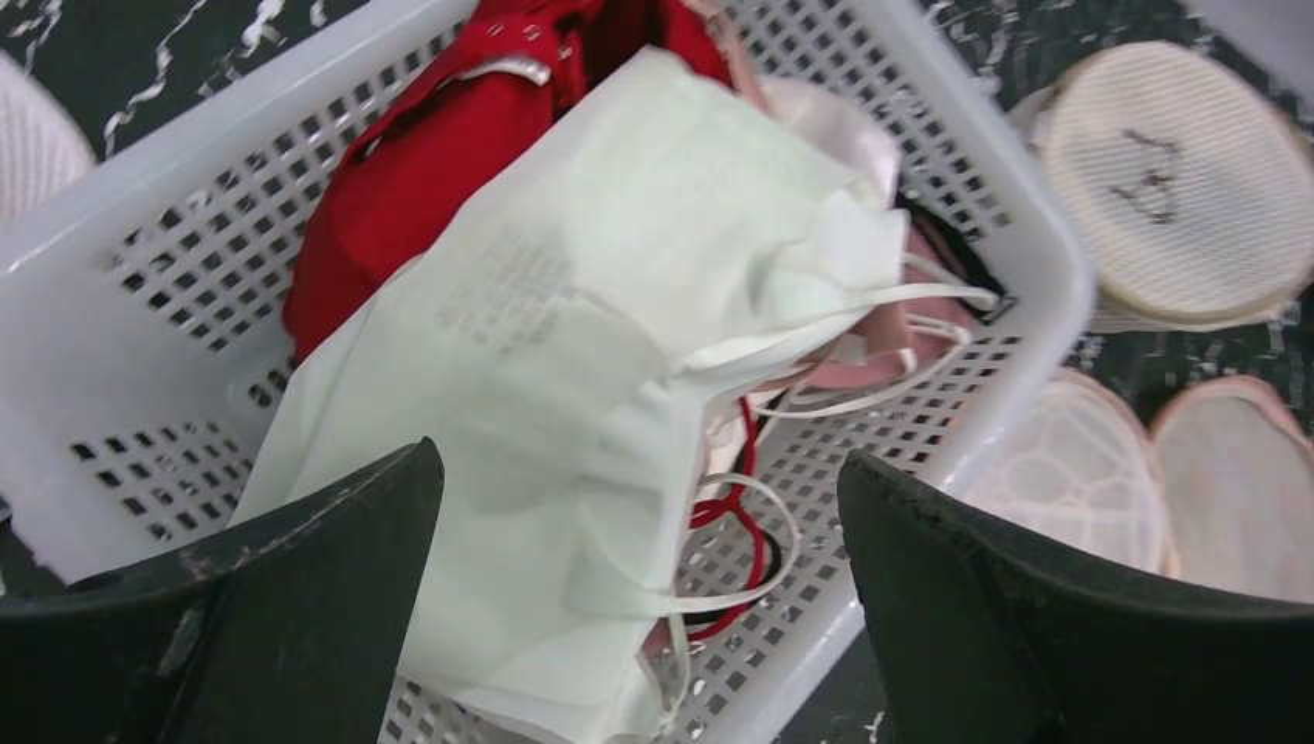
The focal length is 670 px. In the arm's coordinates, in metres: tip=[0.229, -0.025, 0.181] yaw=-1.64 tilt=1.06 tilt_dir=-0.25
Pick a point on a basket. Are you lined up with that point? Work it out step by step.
Basket: at (992, 186)
Going straight down, the gripper lands at: (576, 470)
Offset right in the image: about 0.186 m
Offset up in the image: about 0.125 m
Image right, in the arm's axes = (cos(yaw), sin(yaw)) = (cos(-1.64), sin(-1.64)) = (-0.069, -0.998)
Image up, in the arm's axes = (-sin(yaw), cos(yaw)) = (0.998, -0.069)
Move = offset right * image right + offset up * image up = 0.186 * (-0.069, -0.998) + 0.125 * (0.998, -0.069) = (0.112, -0.194) m
Goal = tip + move = (0.229, -0.025) + (0.112, -0.194) = (0.341, -0.219) m
Length of the move = sqrt(0.112^2 + (-0.194)^2) = 0.224 m
Lined up (within 0.02 m)? 0.224 >= 0.02, so no
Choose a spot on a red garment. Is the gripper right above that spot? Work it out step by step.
Red garment: at (419, 169)
Going straight down, the gripper lands at: (576, 470)
Offset right in the image: about -0.052 m
Offset up in the image: about 0.090 m
Image right, in the arm's axes = (cos(yaw), sin(yaw)) = (cos(-1.64), sin(-1.64)) = (-0.069, -0.998)
Image up, in the arm's axes = (-sin(yaw), cos(yaw)) = (0.998, -0.069)
Move = offset right * image right + offset up * image up = -0.052 * (-0.069, -0.998) + 0.090 * (0.998, -0.069) = (0.093, 0.046) m
Goal = tip + move = (0.229, -0.025) + (0.093, 0.046) = (0.322, 0.021) m
Length of the move = sqrt(0.093^2 + 0.046^2) = 0.104 m
Lined up (within 0.02 m)? 0.104 >= 0.02, so no
